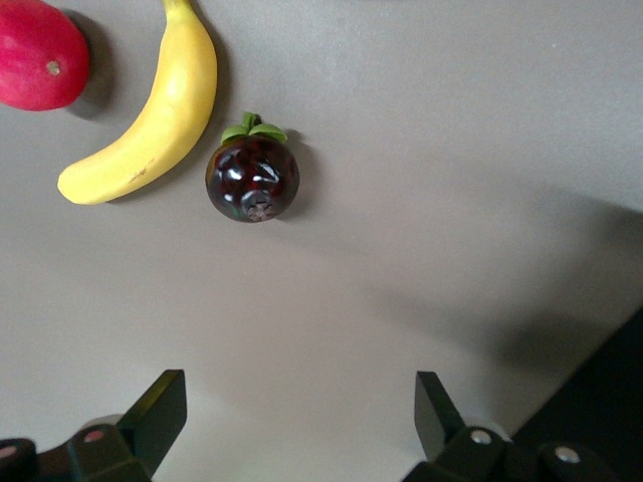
Say how far the small dark purple fruit at [251, 178] is from point [60, 170]. (in inches) Answer in JSON.
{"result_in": 8.7}

Which one is deeper in the image, point [165, 265] or point [352, 15]? Answer in JSON.
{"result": "point [165, 265]"}

Would you say the banana at [152, 126] or point [6, 155] is farther from the camera? Answer in JSON.
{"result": "point [6, 155]"}

Judging by depth only, is point [116, 261] nearer to the viewer than point [582, 238]? Answer in JSON.
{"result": false}

Of point [60, 170] and the small dark purple fruit at [251, 178], which one is farther from the camera? Answer in JSON.
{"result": "point [60, 170]"}

